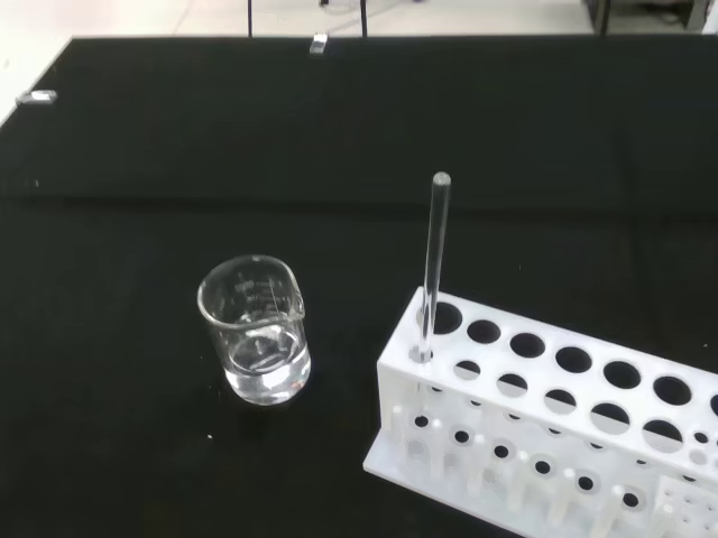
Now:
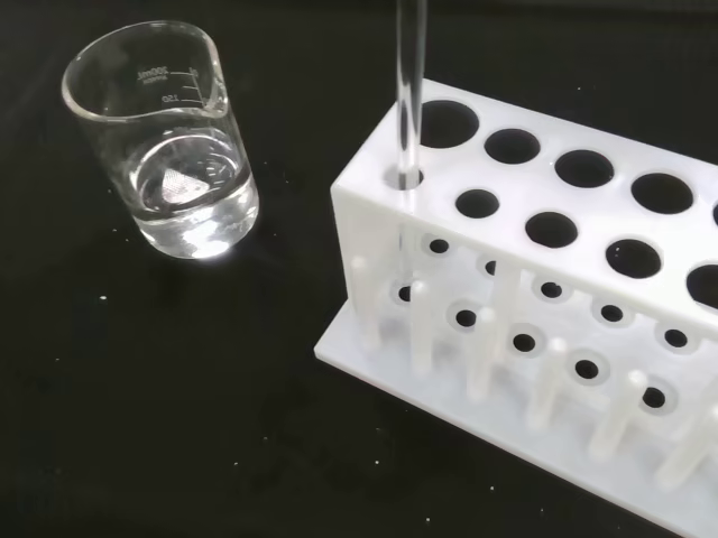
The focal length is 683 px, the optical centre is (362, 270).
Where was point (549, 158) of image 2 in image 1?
[506, 339]
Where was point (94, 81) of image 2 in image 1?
[212, 294]
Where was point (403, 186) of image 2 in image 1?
[422, 361]
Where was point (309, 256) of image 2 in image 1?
[349, 397]
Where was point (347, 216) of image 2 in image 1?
[386, 379]
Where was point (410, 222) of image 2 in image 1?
[426, 382]
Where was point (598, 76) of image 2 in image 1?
[533, 257]
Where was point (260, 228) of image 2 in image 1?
[314, 378]
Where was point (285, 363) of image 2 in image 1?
[343, 476]
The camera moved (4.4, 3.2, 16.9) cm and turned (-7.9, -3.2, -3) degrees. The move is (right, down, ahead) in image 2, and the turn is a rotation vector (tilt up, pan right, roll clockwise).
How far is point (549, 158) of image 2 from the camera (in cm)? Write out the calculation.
In image 1: (506, 339)
Lens distortion: small
With the camera's turn undone = (506, 339) rotated by (7.9, 3.2, 3) degrees = (544, 253)
Shift in y = 253 - 158 = 95 px
Pixels from centre = 253 - 270 = -17 px
Depth = (focal length * move down - pixels from centre * move ahead) / shift = (683 * 3.2 - (-17) * 16.9) / 95 = (2185.6 - (-287.3)) / 95 = 2472.9 / 95 = 26.0 cm
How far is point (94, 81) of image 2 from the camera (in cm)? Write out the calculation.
In image 1: (212, 294)
Lens distortion: small
With the camera's turn undone = (212, 294) rotated by (7.9, 3.2, 3) degrees = (252, 193)
Shift in x = 252 - 94 = 158 px
Pixels from centre = 252 - 362 = -110 px
Depth = (focal length * move right - pixels from centre * move ahead) / shift = (683 * 4.4 - (-110) * 16.9) / 158 = (3005.2 - (-1859)) / 158 = 4864.2 / 158 = 30.8 cm
